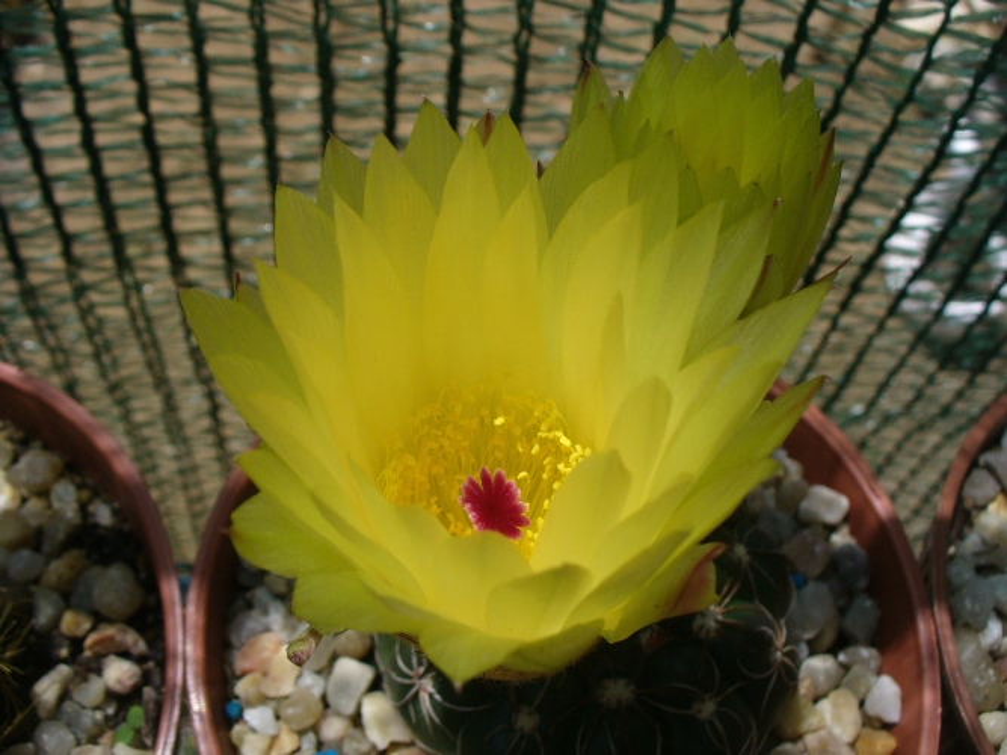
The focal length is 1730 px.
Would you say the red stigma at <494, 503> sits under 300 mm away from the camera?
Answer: yes
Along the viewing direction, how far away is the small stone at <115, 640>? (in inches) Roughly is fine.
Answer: 8 in
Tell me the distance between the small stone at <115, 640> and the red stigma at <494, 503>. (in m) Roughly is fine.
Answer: 0.06 m
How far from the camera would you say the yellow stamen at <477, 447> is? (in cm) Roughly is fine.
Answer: 18 cm
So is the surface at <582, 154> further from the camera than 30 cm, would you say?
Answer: no
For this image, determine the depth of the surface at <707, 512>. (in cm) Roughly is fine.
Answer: 15 cm
